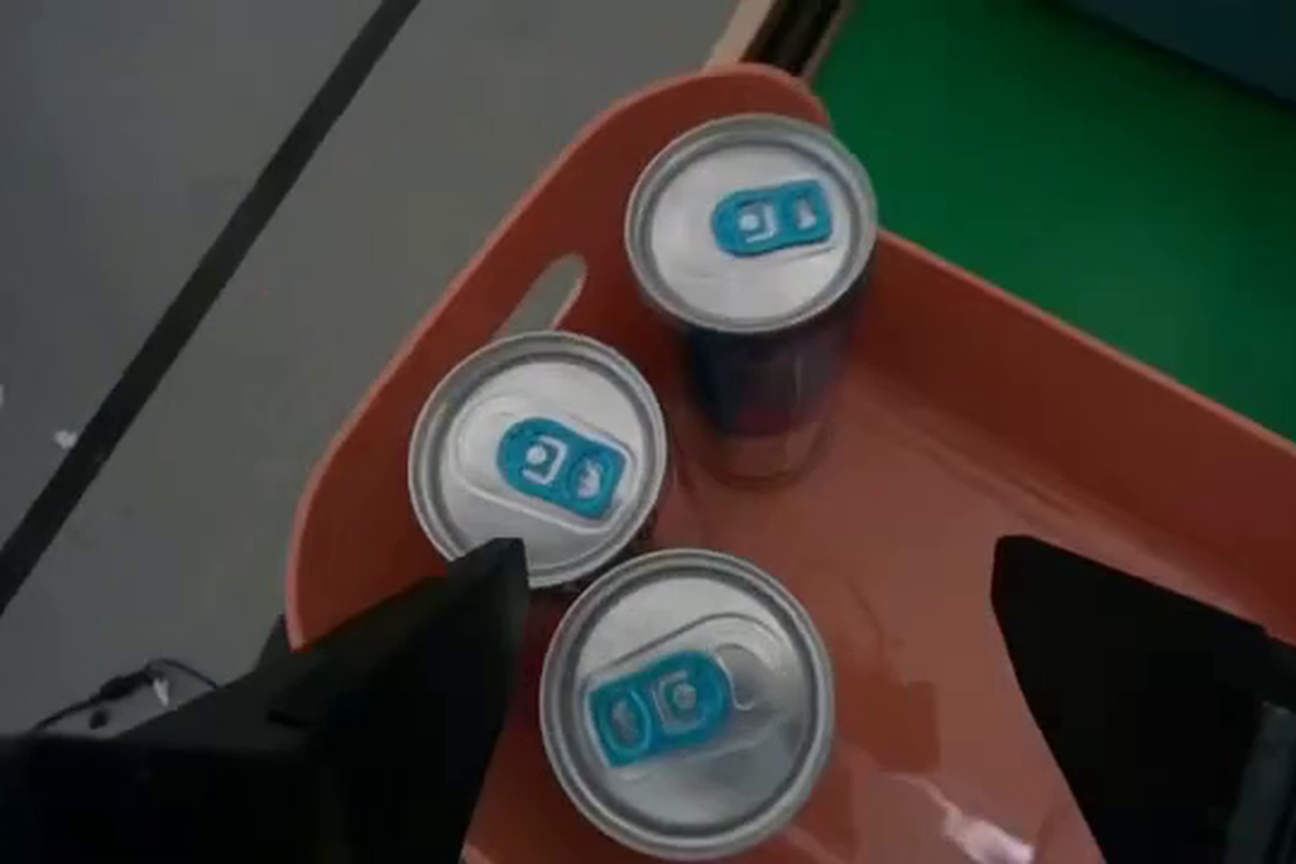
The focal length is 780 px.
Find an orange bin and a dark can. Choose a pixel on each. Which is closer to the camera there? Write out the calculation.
Orange bin: pixel (1009, 433), depth: about 26.1 cm
Dark can: pixel (754, 224), depth: about 16.1 cm
Compare the depths: 16.1 < 26.1
Closer: dark can
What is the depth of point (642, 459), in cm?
15.0
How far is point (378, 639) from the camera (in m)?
0.074
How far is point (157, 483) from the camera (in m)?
0.317
